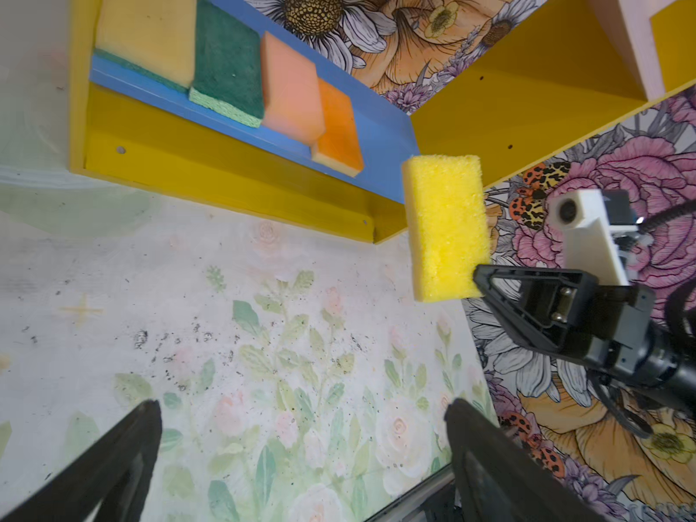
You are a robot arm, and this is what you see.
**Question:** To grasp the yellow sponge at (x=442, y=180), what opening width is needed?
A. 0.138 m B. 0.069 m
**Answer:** B.

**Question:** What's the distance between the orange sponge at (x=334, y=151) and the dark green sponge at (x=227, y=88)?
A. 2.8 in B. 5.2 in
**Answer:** B.

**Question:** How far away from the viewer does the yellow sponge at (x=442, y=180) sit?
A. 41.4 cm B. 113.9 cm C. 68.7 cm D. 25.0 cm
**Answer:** D.

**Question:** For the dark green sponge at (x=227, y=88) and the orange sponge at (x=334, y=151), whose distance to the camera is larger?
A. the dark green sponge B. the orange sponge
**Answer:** B.

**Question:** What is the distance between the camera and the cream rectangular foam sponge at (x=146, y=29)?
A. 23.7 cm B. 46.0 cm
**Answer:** A.

